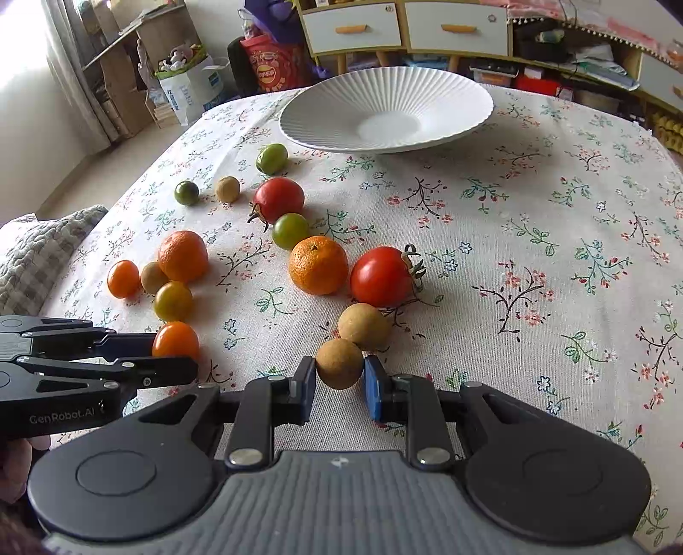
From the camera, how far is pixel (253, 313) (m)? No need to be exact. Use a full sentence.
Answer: Relative to the camera, pixel (253, 313) sits at a depth of 0.21 metres.
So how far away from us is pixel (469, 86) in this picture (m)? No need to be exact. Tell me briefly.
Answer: Pixel (469, 86) is at a depth of 0.26 metres.
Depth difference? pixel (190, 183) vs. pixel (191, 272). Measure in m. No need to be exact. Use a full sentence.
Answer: How much farther pixel (190, 183) is than pixel (191, 272) from the camera: 0.07 metres.
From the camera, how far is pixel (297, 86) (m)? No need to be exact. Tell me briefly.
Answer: Pixel (297, 86) is at a depth of 1.22 metres.
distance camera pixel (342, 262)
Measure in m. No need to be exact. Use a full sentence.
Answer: The distance between the camera and pixel (342, 262) comes out to 0.19 metres.
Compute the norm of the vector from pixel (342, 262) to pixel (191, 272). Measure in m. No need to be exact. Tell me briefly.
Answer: The Euclidean distance from pixel (342, 262) to pixel (191, 272) measures 0.12 metres.
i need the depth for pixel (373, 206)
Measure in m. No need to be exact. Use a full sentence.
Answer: Seen from the camera, pixel (373, 206) lies at a depth of 0.24 metres.
